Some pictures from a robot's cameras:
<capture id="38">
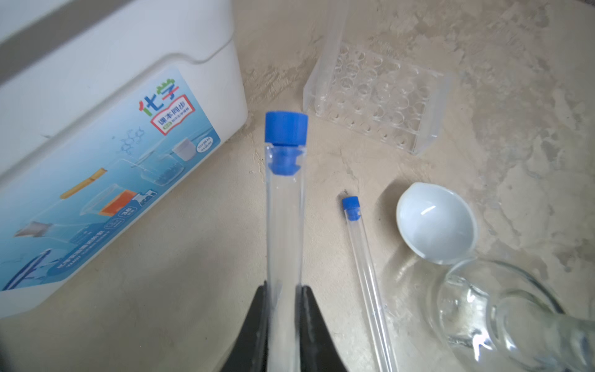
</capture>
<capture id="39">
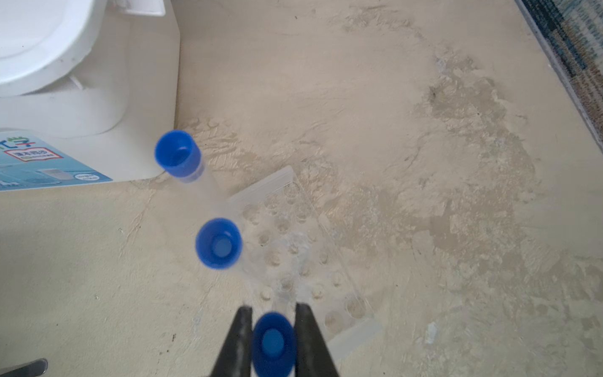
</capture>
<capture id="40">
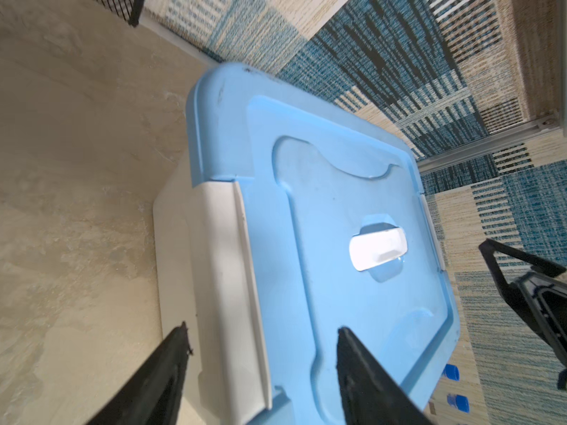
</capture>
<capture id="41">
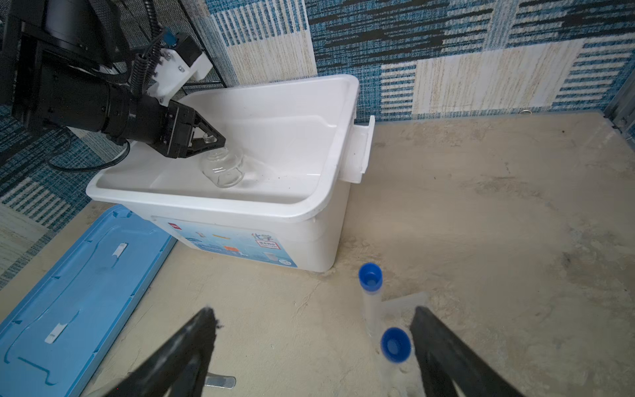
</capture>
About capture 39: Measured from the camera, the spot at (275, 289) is 24.7 cm away.
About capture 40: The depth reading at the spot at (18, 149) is 18.4 cm.
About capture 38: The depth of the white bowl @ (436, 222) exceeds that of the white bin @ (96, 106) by 8.3 cm.
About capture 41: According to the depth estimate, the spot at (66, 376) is 31.1 cm from the camera.
